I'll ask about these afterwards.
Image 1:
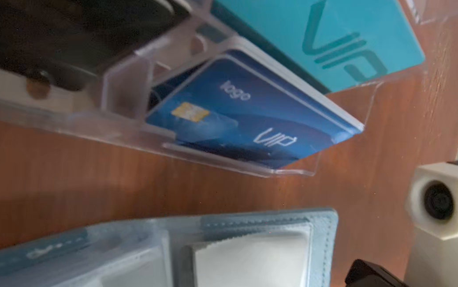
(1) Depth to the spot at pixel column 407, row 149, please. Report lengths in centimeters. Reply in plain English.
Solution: The depth is 36.7 centimetres.
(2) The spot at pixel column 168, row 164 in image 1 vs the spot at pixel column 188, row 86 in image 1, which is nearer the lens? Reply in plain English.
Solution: Going with the spot at pixel column 188, row 86 in image 1.
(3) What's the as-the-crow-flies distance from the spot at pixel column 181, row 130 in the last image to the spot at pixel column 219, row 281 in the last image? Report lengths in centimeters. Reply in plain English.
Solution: Just about 5.7 centimetres.
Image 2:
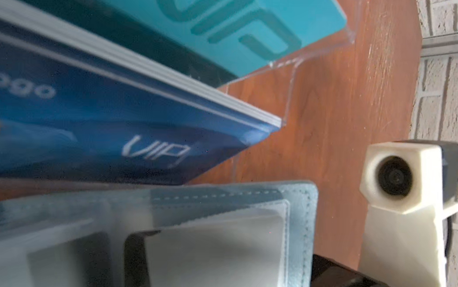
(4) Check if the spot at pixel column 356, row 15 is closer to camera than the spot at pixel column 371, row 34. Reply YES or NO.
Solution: YES
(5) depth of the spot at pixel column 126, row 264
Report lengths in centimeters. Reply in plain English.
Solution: Roughly 7.9 centimetres from the viewpoint.
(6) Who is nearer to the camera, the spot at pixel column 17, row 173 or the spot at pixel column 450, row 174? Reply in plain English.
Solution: It's the spot at pixel column 17, row 173.
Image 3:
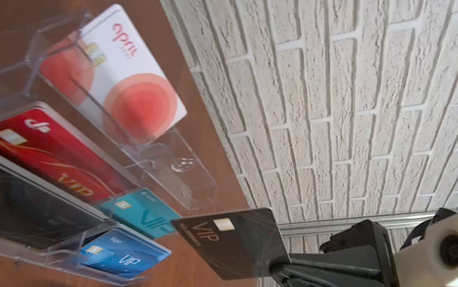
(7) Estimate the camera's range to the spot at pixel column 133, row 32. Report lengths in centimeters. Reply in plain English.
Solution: I'd say 19.8 centimetres.
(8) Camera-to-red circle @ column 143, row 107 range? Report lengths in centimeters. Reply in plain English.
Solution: That's 22.7 centimetres.
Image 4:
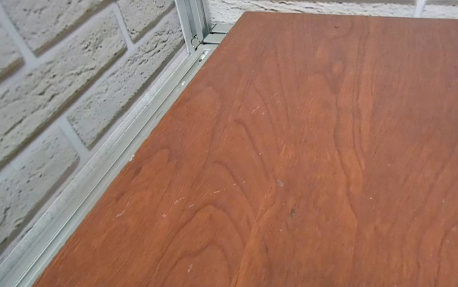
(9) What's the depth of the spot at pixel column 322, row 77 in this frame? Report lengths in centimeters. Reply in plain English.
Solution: The camera is 31.0 centimetres from the spot at pixel column 322, row 77.
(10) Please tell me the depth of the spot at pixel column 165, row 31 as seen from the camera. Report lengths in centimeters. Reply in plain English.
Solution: It's 44.2 centimetres away.
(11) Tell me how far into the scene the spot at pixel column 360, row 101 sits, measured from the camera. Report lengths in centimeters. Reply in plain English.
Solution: It's roughly 27.3 centimetres from the lens.
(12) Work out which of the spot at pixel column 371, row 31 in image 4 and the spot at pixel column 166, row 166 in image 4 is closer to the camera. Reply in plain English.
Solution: The spot at pixel column 166, row 166 in image 4 is the nearer one.
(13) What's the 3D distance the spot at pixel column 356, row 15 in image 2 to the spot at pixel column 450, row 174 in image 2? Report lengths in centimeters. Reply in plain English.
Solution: About 20.1 centimetres apart.
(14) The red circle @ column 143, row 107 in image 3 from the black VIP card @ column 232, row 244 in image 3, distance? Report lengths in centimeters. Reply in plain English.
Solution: approx 11.5 centimetres
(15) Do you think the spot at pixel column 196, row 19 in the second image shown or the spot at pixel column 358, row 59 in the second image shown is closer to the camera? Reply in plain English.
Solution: The spot at pixel column 196, row 19 in the second image shown, it seems.
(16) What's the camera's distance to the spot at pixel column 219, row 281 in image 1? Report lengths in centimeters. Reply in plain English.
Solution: Looks like 11.3 centimetres.
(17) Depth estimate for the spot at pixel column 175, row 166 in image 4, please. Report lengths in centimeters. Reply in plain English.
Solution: 25.0 centimetres.
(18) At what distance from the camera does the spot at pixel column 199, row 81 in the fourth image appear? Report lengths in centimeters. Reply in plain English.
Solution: 33.8 centimetres, roughly.
